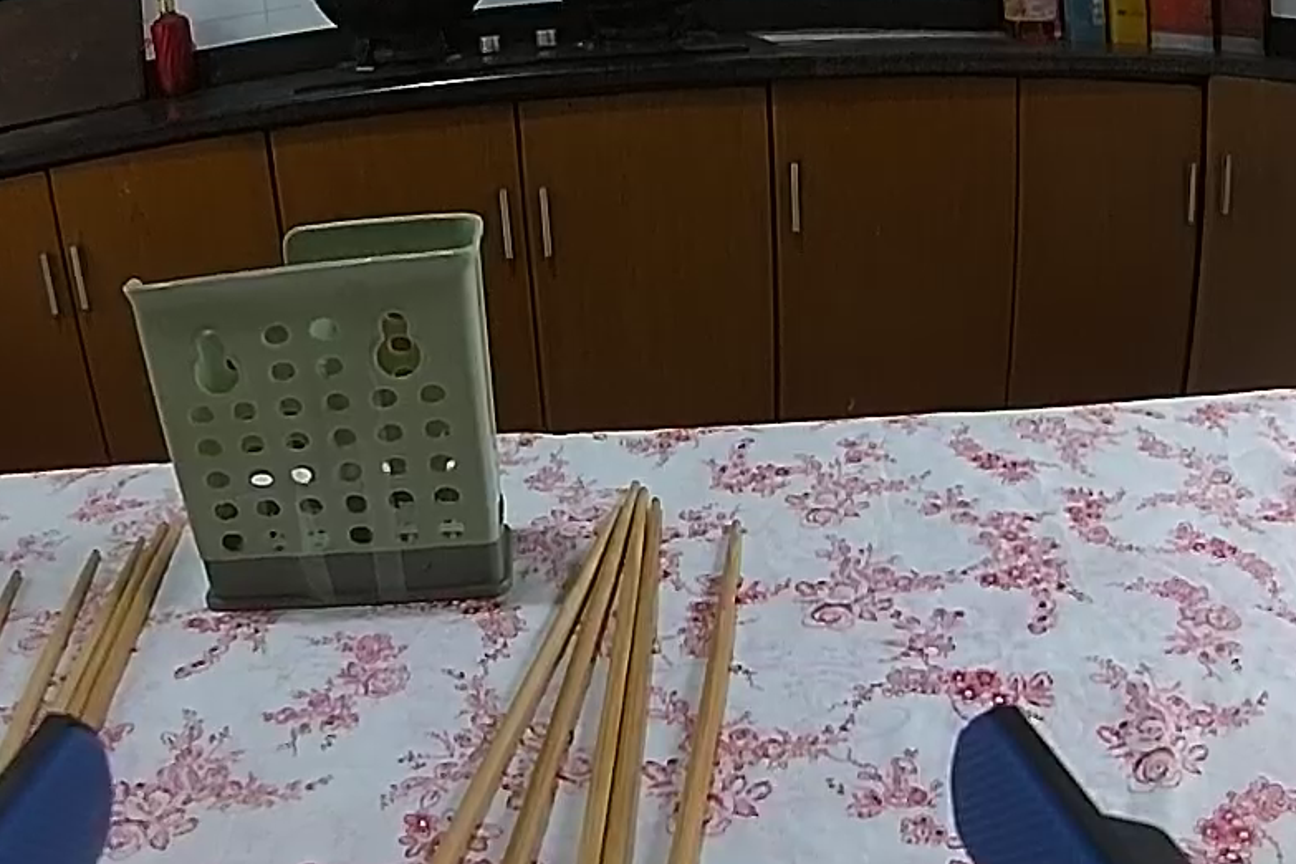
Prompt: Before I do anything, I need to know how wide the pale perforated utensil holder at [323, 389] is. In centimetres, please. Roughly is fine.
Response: Probably around 13 centimetres.

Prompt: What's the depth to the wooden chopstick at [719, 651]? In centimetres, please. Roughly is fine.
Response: Looks like 35 centimetres.

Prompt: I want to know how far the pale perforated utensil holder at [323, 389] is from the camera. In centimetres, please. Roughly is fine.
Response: Maybe 37 centimetres.

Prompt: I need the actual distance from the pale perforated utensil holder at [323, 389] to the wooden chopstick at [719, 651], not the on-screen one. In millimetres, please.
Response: Around 172 millimetres.

